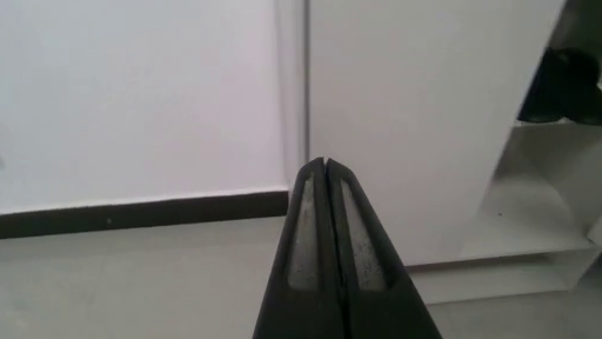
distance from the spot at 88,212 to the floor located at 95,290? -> around 136 mm
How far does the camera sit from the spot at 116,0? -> around 490 mm
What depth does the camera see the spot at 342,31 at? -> around 311 mm
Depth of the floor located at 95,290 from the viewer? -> around 613 mm
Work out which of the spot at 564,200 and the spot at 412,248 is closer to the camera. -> the spot at 412,248
